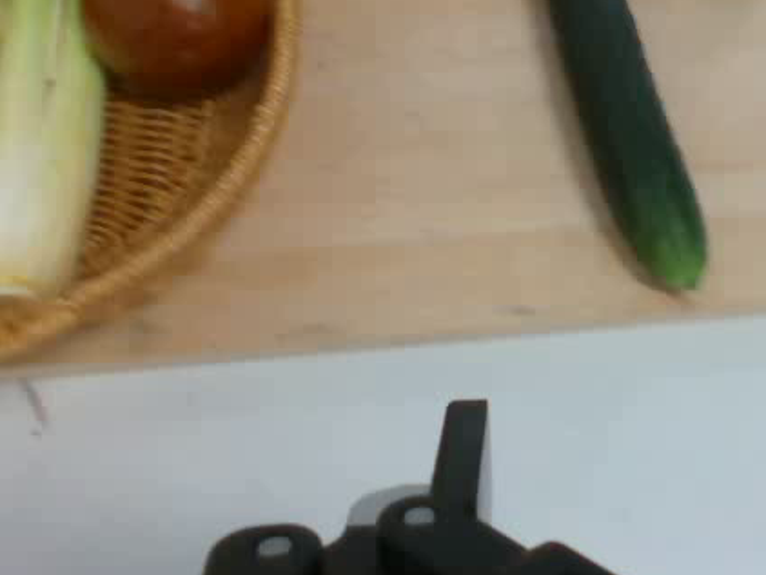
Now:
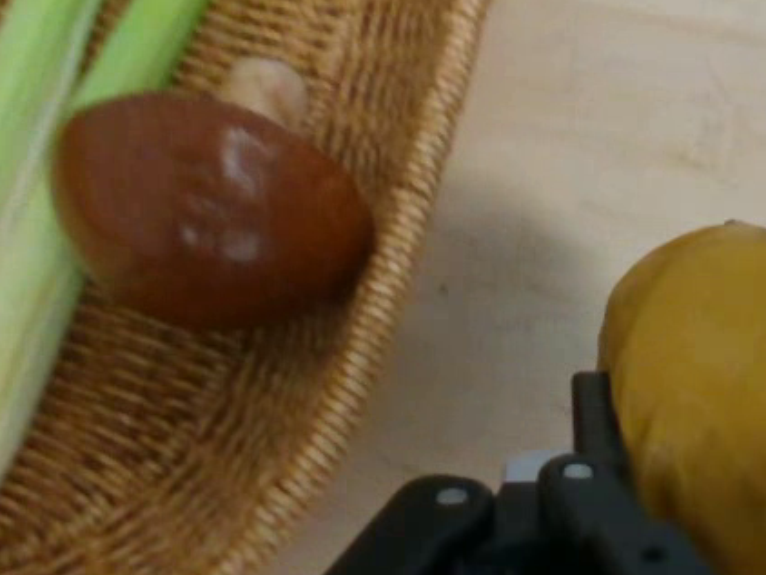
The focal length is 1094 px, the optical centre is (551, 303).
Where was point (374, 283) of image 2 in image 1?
[285, 15]
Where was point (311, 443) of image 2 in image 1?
[275, 91]
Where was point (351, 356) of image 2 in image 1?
[283, 51]
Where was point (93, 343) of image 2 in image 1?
[121, 133]
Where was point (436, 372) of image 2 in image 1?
[331, 106]
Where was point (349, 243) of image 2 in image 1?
[263, 13]
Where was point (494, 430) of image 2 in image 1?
[374, 128]
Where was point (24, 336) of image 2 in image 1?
[84, 118]
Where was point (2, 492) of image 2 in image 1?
[89, 222]
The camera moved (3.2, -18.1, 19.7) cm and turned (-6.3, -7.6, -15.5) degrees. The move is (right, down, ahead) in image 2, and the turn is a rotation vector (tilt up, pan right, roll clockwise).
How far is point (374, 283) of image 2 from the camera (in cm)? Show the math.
Match in image 1: (285, 15)
Lens distortion: small
Without the rotation = (285, 15) rotated by (6.3, 7.6, 15.5) degrees = (530, -153)
Disparity in y = -153 - 283 = -436 px
Pixels from centre = -153 - 303 = -456 px
Depth = (focal length · move down - pixels from centre · move ahead) / disparity = (1094 · (-18.1) - (-456) · 19.7) / (-436) = (-19801.4 - (-8983.2)) / (-436) = -10818.2 / (-436) = 24.8 cm
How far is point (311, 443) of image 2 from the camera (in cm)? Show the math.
Match in image 1: (275, 91)
Lens distortion: small
Without the rotation = (275, 91) rotated by (6.3, 7.6, 15.5) degrees = (501, -78)
Disparity in y = -78 - 443 = -521 px
Pixels from centre = -78 - 303 = -381 px
Depth = (focal length · move down - pixels from centre · move ahead) / disparity = (1094 · (-18.1) - (-381) · 19.7) / (-521) = (-19801.4 - (-7505.7)) / (-521) = -12295.7 / (-521) = 23.6 cm
